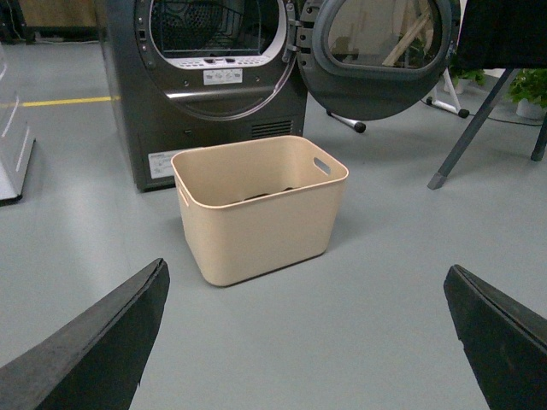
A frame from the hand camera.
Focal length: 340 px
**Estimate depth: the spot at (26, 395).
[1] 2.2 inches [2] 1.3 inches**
1

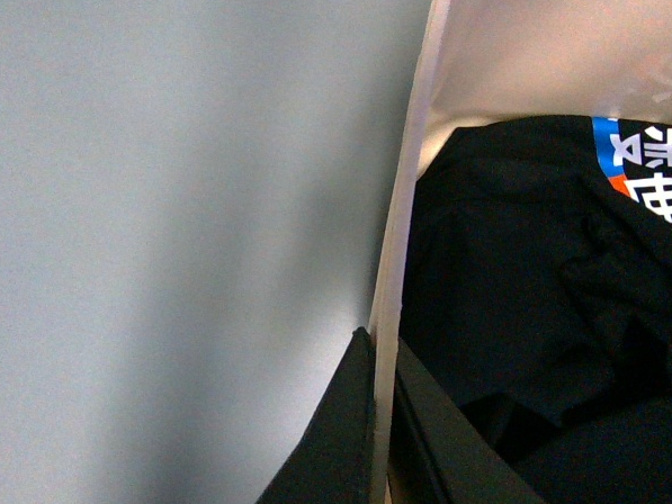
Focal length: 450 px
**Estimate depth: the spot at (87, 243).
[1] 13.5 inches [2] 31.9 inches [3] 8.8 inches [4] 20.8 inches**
1

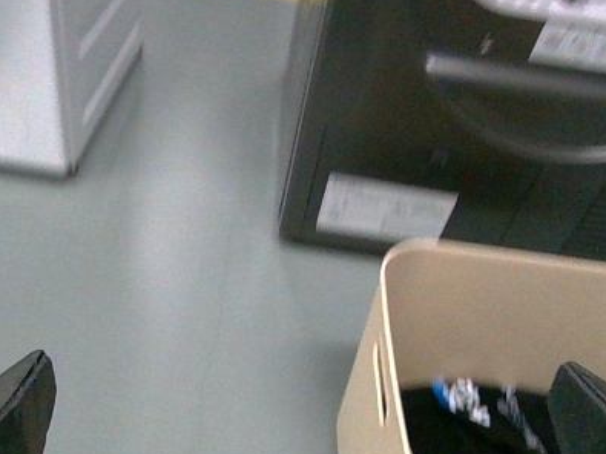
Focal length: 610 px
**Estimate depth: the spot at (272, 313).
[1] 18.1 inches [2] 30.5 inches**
2

